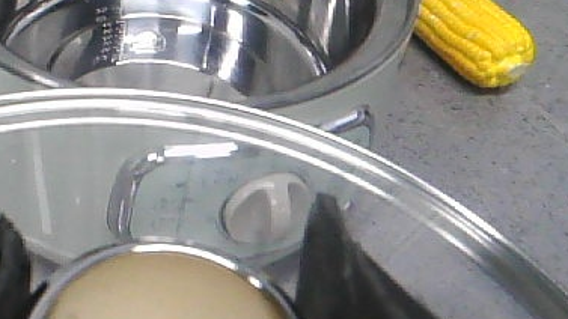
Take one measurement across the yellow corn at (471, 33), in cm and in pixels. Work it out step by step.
Actual size ≈ 5.0 cm
Edges: (448, 63), (496, 3)
Size in pixels = √((496 - 448)² + (63 - 3)²) = 77 px
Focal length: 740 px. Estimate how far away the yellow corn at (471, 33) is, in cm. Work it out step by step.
Depth = focal length × actual size / size in pixels = 740 × 5.0 / 77 = 48.1 cm
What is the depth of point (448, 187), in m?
0.440
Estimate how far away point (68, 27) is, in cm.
45.6
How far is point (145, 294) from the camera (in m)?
0.106
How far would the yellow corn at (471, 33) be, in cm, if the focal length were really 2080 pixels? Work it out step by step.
Depth = focal length × actual size / size in pixels = 2080 × 5.0 / 77 = 135.1 cm
